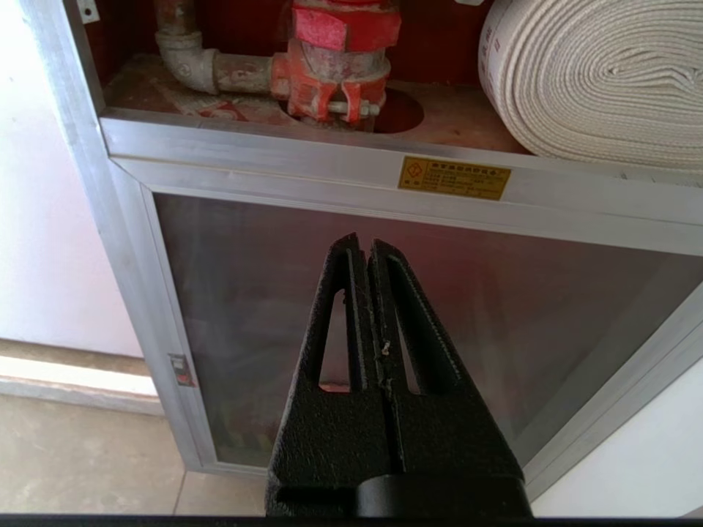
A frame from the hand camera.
farther target (point (x=241, y=463), point (x=481, y=55)):
Point (x=241, y=463)
point (x=519, y=240) distance to camera:
18.5 inches
sensor-to-point (x=34, y=312) distance:
39.3 inches
point (x=697, y=127) depth value:
16.2 inches
point (x=625, y=189) depth estimate:
16.4 inches
camera-to-point (x=277, y=340) distance:
24.5 inches
